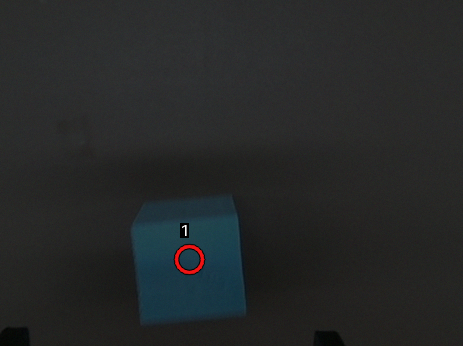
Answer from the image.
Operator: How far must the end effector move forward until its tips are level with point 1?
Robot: Around 12.0 centimeters.
